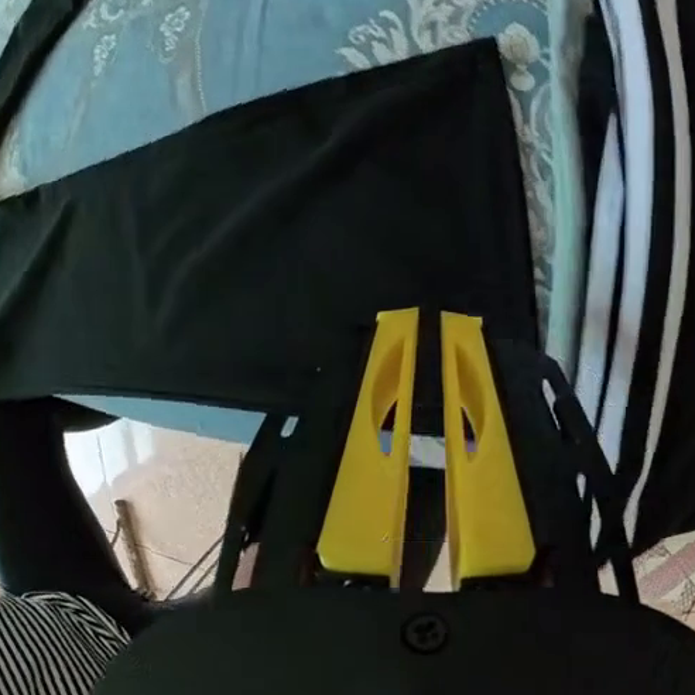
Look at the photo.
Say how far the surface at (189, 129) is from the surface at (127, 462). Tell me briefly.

I get 1.326 m.

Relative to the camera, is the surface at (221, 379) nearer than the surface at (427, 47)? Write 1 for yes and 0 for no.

0

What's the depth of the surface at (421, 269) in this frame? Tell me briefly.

Depth: 0.311 m.

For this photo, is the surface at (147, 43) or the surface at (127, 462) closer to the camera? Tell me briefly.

The surface at (147, 43) is closer.

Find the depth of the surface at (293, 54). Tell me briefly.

It's roughly 0.320 m from the lens.

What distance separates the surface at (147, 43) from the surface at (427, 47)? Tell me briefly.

I get 0.342 m.

